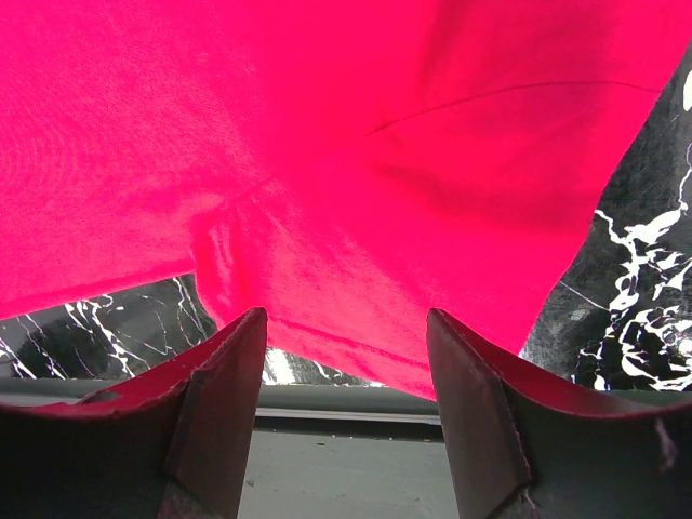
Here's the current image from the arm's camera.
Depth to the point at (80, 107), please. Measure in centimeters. Estimated at 21.0 cm.
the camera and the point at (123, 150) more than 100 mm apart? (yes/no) Yes.
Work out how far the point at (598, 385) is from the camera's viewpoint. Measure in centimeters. 21.1 cm or so.
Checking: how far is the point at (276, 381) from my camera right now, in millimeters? About 272 mm.
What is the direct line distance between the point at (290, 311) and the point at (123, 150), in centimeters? My estimate is 12.1 cm.
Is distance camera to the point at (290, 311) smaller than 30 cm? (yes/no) Yes.
